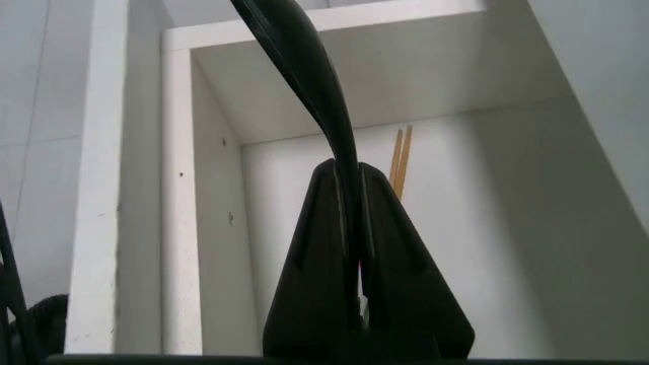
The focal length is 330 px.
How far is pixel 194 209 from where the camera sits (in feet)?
0.573

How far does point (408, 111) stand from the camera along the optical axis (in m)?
0.333

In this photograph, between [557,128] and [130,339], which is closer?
[130,339]

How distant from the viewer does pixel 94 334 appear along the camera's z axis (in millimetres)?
121

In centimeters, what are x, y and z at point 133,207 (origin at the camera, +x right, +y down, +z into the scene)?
(-8.6, 1.2, 14.9)

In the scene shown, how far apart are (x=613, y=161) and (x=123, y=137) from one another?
0.734 ft

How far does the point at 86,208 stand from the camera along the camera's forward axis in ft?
0.454

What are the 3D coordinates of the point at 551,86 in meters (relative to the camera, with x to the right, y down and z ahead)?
(0.229, -0.096, 0.336)

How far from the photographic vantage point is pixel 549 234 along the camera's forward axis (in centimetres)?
32.2

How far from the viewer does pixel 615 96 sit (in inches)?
5.66

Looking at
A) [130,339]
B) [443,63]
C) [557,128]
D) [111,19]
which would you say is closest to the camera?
[130,339]

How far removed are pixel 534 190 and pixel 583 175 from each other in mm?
52

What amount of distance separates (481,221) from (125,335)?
0.311 metres

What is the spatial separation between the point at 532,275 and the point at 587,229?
73 millimetres

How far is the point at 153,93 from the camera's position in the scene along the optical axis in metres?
0.190

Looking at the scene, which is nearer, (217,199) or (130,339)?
(130,339)

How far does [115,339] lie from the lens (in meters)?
0.122
